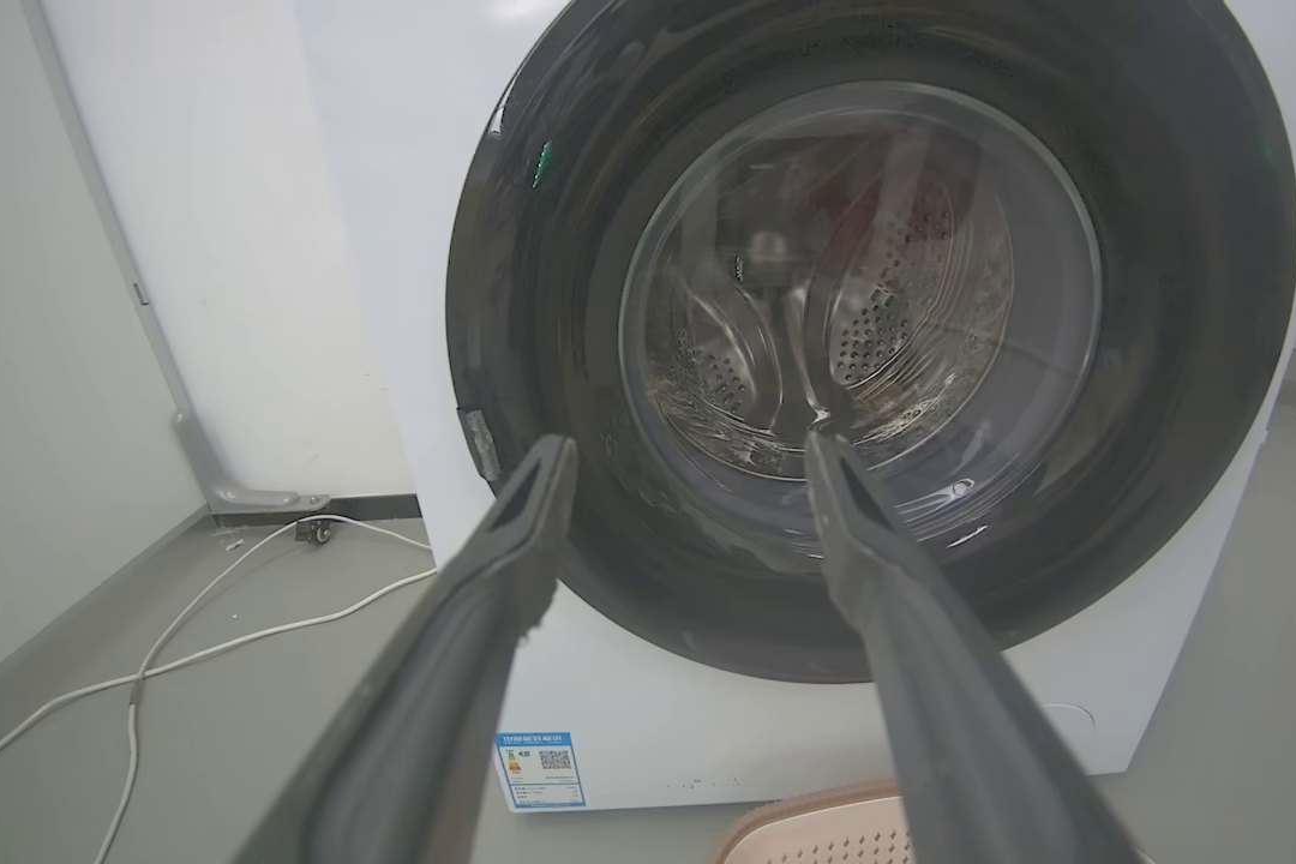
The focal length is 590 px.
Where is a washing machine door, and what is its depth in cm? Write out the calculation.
Pixel: (1185, 299)
Opposite edges: (448, 342), (1284, 342)
Size in the image = 1284 - 448 = 836 px
Physical size ≈ 48.8 cm
Depth = focal length × physical size / size in the image = 590 × 48.8 / 836 = 34.4 cm
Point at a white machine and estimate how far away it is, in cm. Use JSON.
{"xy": [383, 240], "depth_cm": 34.1}
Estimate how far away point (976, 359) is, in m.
0.44
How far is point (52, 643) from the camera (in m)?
0.80
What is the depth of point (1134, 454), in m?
0.38
